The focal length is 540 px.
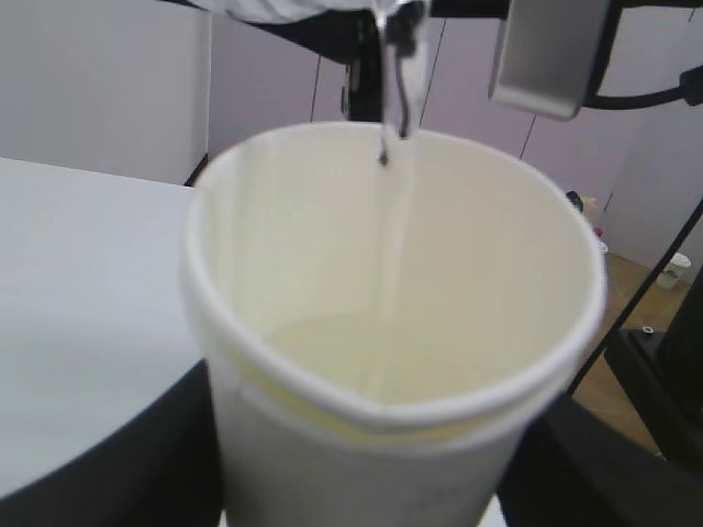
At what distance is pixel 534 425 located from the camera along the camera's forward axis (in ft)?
0.29

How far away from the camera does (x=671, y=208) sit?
2236mm

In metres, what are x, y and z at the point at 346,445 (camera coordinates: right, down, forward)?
(-0.001, 0.024, 0.066)

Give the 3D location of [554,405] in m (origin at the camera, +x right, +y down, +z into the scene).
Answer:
(0.034, 0.027, 0.090)

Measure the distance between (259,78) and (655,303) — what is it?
1.74 meters

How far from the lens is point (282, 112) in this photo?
2.01 meters

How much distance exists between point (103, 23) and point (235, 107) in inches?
38.11

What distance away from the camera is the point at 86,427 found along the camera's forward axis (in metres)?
0.26

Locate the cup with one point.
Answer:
(395,331)

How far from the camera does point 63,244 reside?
1.249ft

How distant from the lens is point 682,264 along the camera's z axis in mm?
2227

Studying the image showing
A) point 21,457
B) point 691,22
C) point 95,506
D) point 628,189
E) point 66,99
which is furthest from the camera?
point 628,189

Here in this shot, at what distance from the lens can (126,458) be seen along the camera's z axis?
0.08 metres

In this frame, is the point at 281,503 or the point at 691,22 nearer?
the point at 281,503

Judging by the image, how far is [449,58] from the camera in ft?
6.31

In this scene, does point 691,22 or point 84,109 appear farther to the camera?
point 691,22

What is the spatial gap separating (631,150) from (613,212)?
27.3cm

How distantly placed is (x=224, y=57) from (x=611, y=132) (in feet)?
4.83
